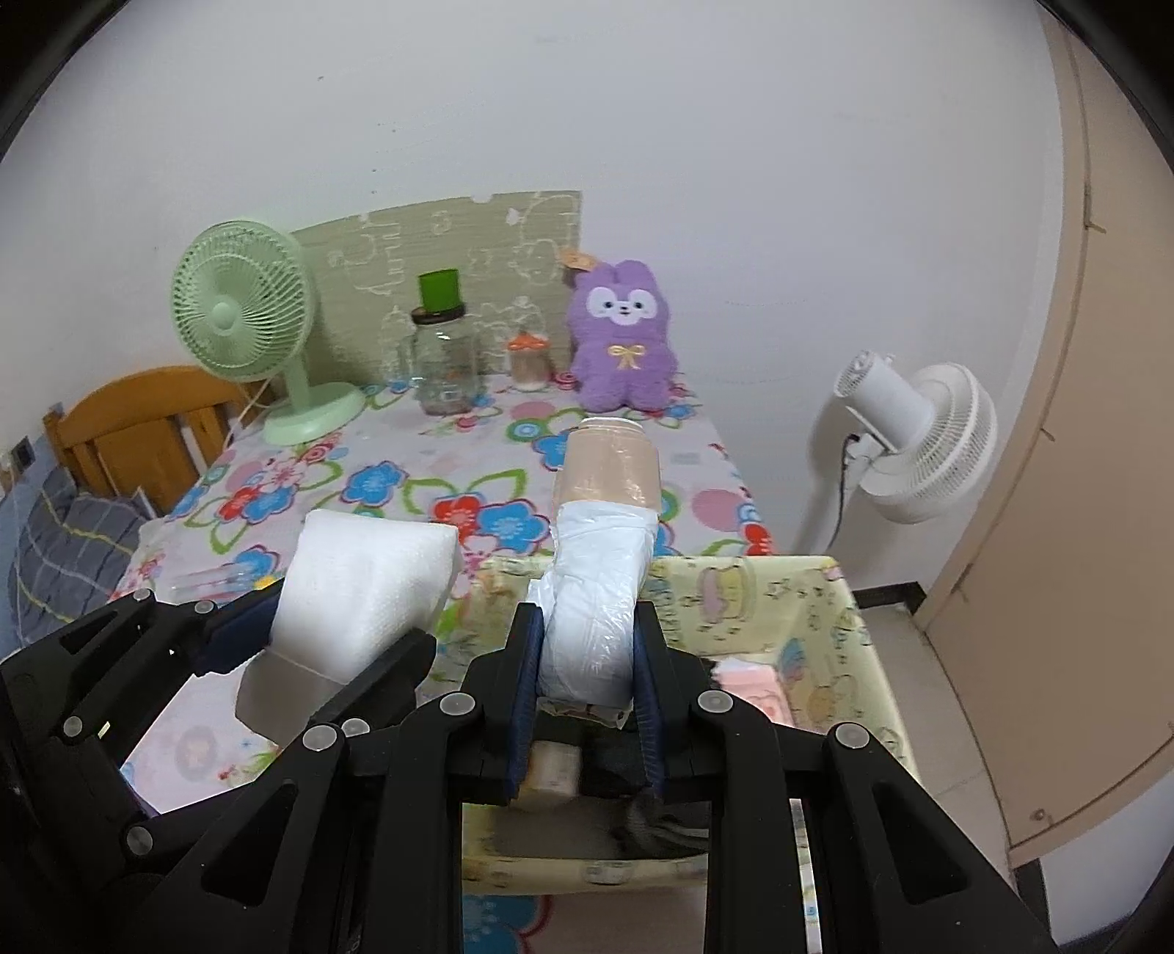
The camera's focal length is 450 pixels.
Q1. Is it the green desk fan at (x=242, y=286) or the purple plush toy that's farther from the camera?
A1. purple plush toy

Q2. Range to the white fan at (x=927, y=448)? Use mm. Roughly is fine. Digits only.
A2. 521

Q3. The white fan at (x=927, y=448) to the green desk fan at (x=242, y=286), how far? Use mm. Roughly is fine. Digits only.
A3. 915

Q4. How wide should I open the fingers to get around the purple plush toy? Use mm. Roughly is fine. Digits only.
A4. 119

